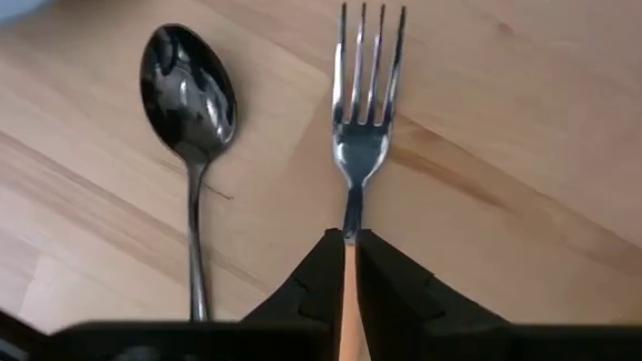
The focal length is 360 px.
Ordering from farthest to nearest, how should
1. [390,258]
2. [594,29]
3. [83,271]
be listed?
[83,271], [594,29], [390,258]

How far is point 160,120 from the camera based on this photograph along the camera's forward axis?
5.49 inches

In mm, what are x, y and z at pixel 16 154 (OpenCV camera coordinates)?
(-141, -12, 163)

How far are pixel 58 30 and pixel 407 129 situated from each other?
15.1 cm

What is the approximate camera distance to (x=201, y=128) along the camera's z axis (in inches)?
5.55

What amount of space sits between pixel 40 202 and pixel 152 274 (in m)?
0.063

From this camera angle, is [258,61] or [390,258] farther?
[258,61]

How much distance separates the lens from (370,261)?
0.088 meters

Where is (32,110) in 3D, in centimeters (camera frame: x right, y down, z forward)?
(-12.8, -3.1, 15.8)

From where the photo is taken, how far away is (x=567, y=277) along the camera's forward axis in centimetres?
15.2

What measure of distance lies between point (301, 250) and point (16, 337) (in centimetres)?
16.0

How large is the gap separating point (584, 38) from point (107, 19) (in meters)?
0.185

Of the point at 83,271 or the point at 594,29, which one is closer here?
the point at 594,29

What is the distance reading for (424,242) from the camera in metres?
0.155

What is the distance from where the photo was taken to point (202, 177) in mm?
157

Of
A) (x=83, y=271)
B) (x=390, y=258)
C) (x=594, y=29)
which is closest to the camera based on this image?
(x=390, y=258)

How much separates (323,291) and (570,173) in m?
0.128

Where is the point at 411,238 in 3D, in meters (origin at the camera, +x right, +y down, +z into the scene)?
(0.039, 0.025, 0.155)

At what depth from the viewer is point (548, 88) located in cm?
13.7

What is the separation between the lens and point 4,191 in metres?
0.168

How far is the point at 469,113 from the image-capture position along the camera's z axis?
0.464 feet

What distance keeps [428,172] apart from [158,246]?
0.126 metres
